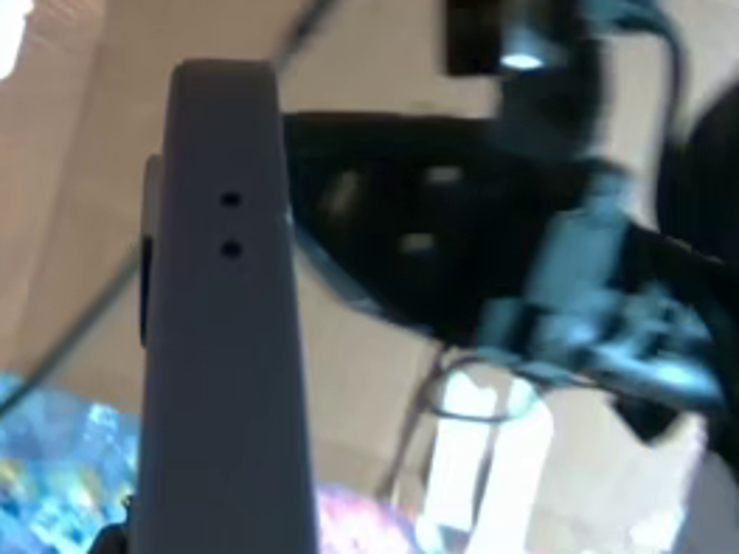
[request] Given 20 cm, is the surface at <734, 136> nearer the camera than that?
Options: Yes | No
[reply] No
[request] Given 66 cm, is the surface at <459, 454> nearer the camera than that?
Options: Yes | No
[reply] No
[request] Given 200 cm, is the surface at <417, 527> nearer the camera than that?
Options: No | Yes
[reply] Yes
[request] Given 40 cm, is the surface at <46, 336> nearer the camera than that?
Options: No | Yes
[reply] No
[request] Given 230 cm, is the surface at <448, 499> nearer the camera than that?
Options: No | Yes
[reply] Yes
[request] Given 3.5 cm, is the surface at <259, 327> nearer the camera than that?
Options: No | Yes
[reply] No
